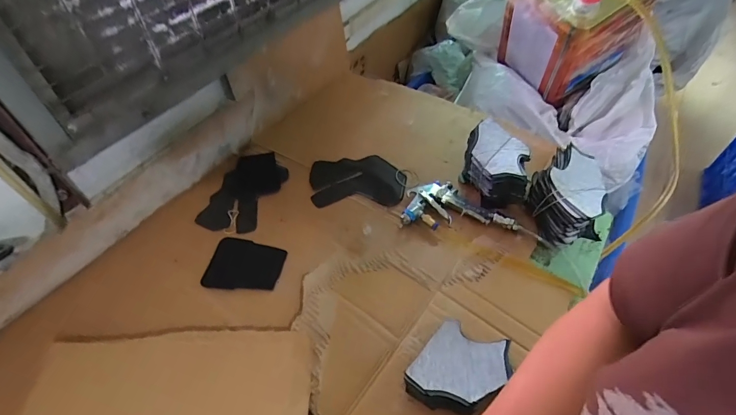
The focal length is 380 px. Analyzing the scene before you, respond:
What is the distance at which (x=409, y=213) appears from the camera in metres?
0.689

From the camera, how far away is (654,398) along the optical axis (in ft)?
0.719

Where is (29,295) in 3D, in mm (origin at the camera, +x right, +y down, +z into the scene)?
(-495, 128, 555)

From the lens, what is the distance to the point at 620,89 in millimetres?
962

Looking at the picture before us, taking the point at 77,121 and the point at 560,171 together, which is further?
the point at 560,171

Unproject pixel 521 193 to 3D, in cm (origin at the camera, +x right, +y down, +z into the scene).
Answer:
(28.2, -2.6, 69.5)

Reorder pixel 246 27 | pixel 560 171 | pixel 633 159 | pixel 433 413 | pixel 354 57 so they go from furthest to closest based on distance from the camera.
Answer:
pixel 354 57
pixel 633 159
pixel 246 27
pixel 560 171
pixel 433 413

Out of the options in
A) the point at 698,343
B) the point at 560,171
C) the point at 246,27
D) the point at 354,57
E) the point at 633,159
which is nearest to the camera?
the point at 698,343

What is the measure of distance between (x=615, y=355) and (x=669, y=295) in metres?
0.068

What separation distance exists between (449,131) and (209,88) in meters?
0.512

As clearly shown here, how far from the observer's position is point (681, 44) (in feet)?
3.933

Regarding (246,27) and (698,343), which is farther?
(246,27)

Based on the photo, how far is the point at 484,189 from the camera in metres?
0.714

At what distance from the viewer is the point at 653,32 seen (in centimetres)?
92.5

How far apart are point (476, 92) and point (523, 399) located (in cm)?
84.4

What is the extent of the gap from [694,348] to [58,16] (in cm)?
71.4

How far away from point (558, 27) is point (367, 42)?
0.567 meters

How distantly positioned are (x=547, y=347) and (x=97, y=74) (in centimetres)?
67.9

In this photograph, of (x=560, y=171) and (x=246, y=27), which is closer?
(x=560, y=171)

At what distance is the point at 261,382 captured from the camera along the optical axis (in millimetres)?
551

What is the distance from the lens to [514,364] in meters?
0.558

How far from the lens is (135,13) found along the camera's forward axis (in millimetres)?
553

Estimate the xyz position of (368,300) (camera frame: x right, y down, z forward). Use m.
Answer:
(0.000, 0.146, 0.597)
